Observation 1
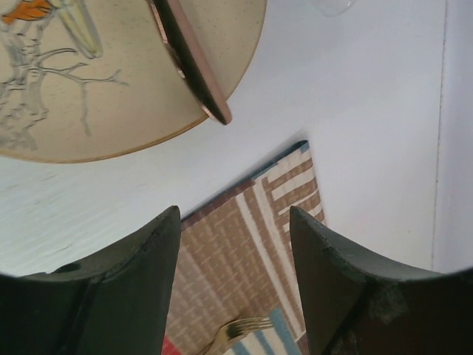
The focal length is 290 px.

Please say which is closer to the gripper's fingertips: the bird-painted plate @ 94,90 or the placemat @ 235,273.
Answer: The bird-painted plate
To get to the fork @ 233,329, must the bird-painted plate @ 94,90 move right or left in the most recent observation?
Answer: Right
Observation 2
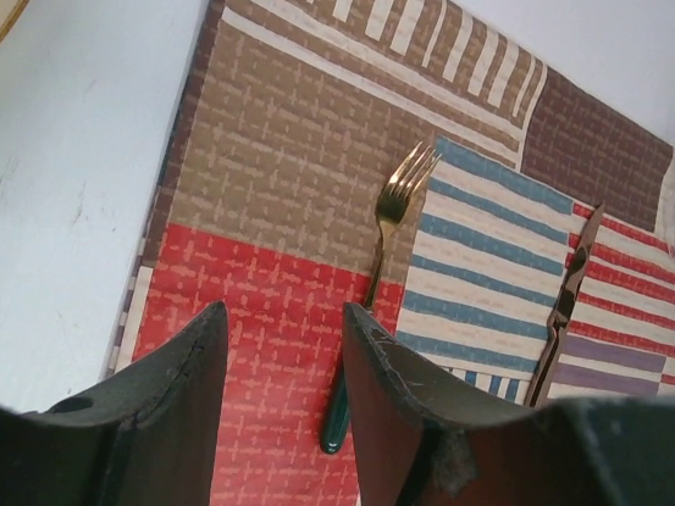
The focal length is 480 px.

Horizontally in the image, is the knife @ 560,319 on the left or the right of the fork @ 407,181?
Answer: Right
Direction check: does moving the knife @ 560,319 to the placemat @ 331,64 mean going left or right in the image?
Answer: Left
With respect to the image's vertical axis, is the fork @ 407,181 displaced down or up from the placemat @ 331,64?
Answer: Down
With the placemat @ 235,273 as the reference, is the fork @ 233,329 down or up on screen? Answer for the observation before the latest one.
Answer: Down
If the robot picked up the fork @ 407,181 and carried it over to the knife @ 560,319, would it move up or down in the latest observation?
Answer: Down
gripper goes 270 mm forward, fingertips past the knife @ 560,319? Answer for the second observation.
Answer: Yep
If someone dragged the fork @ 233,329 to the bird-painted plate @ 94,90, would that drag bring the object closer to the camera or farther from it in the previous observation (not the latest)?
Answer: Closer
